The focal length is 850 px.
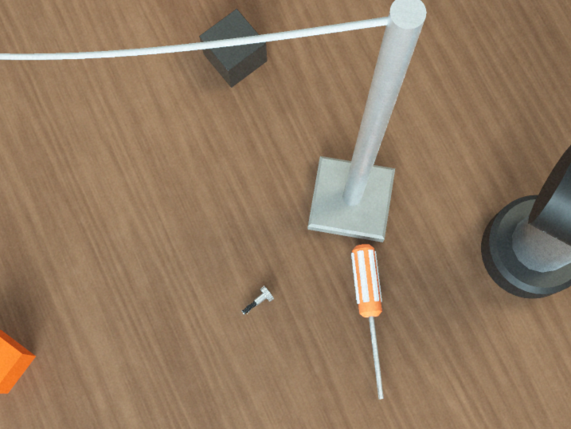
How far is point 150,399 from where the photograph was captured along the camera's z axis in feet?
2.01

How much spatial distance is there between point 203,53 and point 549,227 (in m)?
0.31

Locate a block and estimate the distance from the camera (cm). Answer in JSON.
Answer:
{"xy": [234, 57], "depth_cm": 62.9}

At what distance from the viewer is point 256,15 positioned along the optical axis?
67.5 centimetres

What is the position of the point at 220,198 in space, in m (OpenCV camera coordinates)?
(-0.049, -0.012, 0.643)

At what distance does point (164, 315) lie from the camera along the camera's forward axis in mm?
624

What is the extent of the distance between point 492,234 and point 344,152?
0.418 feet

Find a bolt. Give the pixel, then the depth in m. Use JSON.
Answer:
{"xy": [259, 300], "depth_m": 0.618}

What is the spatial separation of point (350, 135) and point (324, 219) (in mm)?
74

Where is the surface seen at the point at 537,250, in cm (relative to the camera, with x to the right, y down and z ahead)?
(16.4, 2.3, 55.3)

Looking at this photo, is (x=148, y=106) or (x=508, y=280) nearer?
(x=508, y=280)

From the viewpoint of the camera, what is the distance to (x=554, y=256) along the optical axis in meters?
0.54

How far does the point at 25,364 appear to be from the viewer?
1.989ft

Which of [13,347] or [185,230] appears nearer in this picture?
[13,347]

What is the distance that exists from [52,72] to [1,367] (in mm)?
232

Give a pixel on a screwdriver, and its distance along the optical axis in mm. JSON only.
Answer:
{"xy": [369, 296], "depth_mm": 609}

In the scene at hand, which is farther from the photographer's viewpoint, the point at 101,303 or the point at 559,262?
the point at 101,303

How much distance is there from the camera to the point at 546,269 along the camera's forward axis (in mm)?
581

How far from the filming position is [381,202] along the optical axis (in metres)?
0.63

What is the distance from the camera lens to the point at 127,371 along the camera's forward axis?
2.020 ft
